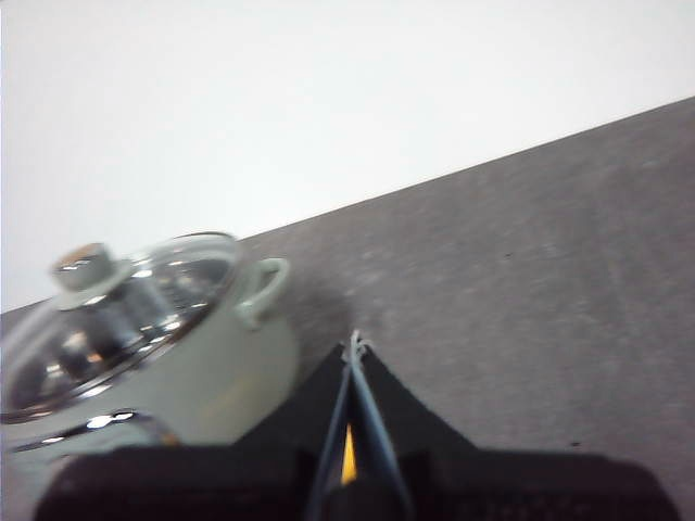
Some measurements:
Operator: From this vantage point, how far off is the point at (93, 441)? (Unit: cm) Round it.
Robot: Around 33 cm.
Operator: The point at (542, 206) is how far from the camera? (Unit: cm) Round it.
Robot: Around 59 cm.
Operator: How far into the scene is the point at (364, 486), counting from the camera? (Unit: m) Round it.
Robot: Around 0.09 m.
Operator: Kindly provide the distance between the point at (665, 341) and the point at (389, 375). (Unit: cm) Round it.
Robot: Around 34 cm.
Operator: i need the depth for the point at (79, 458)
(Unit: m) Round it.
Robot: Around 0.33 m.
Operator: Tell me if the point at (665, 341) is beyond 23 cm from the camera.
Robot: Yes.
